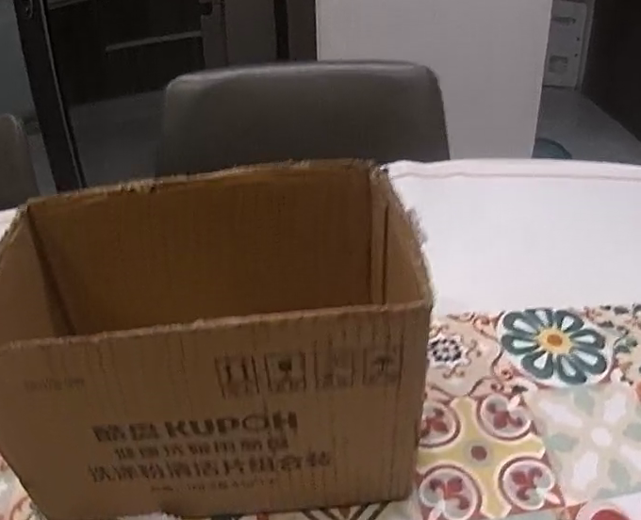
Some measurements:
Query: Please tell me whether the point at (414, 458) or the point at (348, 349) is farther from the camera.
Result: the point at (414, 458)
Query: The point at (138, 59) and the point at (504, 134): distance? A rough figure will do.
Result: 255 cm
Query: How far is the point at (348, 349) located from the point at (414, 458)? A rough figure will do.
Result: 10 cm
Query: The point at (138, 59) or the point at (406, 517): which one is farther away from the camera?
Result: the point at (138, 59)
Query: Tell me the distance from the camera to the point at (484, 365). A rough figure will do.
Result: 42 cm
